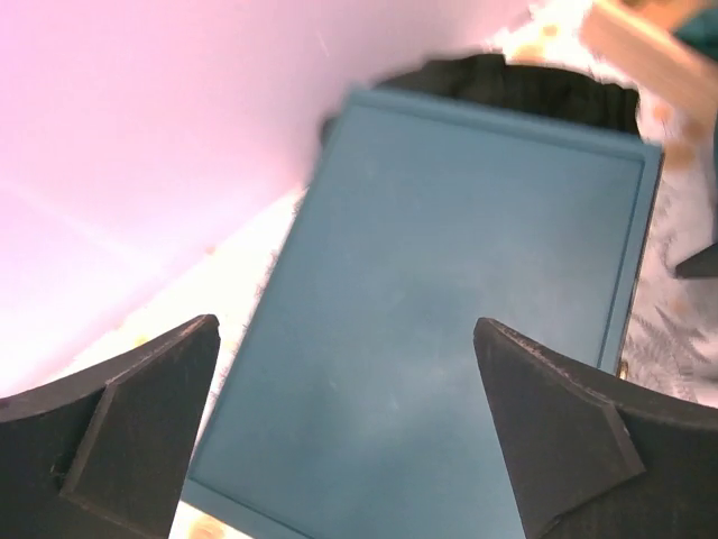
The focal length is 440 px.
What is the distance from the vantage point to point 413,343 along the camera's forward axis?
28.7cm

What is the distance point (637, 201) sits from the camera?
28.8 cm

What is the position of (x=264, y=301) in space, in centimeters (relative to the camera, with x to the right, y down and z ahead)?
(-6.1, 2.0, 31.3)

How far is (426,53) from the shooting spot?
19.77 inches

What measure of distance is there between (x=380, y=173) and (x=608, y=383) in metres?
0.261

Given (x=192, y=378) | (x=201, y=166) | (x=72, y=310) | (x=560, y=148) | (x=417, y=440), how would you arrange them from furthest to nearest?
(x=72, y=310) > (x=201, y=166) > (x=560, y=148) > (x=417, y=440) > (x=192, y=378)

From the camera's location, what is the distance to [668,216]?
0.440 m

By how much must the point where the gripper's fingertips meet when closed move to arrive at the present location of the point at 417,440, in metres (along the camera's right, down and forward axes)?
(0.043, 0.084, 0.118)

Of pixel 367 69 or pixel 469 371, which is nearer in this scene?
pixel 469 371

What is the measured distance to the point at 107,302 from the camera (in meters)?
0.484

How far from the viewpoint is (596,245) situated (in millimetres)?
286

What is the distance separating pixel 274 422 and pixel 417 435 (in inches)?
3.64

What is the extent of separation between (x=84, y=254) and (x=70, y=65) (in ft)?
0.618

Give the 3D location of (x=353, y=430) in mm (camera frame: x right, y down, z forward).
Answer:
(2, 98, 276)

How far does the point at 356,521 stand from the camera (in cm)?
25.9

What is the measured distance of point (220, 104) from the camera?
387mm

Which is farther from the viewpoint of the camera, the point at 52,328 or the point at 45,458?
the point at 52,328

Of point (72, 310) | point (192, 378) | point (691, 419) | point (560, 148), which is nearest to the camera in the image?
point (691, 419)

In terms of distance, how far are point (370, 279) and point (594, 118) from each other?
1.030 ft

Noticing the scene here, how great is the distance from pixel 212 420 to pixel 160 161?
9.29 inches

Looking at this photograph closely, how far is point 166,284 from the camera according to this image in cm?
51.8

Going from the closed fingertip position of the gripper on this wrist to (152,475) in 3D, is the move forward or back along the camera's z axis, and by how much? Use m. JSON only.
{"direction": "back", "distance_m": 0.048}

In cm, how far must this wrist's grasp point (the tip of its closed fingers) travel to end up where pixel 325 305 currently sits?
15.6

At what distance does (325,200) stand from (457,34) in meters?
0.320

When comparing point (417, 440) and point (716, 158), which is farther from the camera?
point (716, 158)

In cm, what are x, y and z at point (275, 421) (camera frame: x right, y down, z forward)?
(-4.9, 9.6, 28.6)

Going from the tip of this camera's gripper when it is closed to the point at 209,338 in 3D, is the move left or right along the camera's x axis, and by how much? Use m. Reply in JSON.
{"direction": "left", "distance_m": 0.044}
